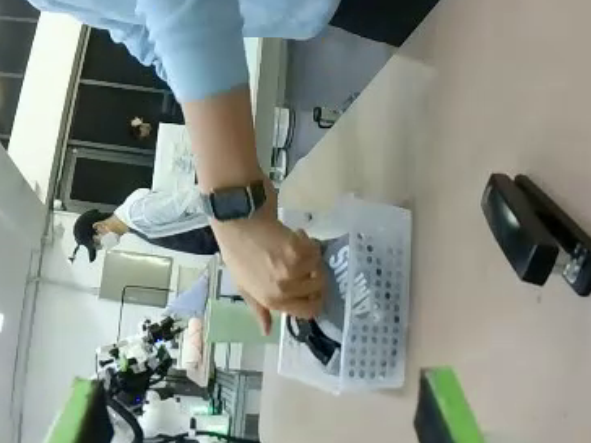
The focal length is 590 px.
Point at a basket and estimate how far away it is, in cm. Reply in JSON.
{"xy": [369, 362], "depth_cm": 58.9}
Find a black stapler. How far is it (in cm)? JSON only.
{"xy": [543, 242], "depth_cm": 31.6}
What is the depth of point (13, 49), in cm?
600.4
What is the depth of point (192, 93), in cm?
57.1
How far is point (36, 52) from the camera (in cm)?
591.4
